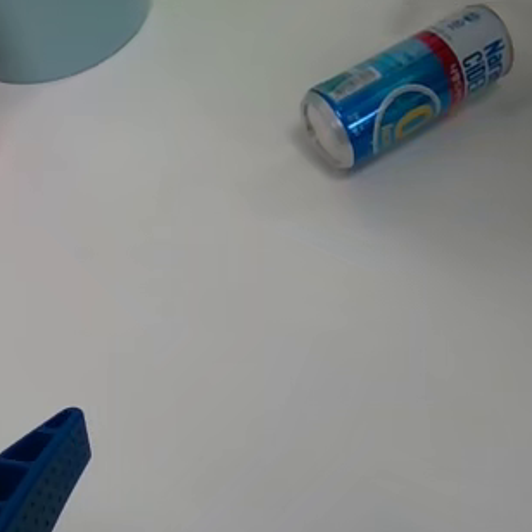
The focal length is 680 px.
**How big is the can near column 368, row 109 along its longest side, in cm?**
Around 13.8 centimetres.

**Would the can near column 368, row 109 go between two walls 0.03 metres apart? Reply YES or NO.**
NO.

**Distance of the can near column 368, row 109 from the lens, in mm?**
Around 392 millimetres.

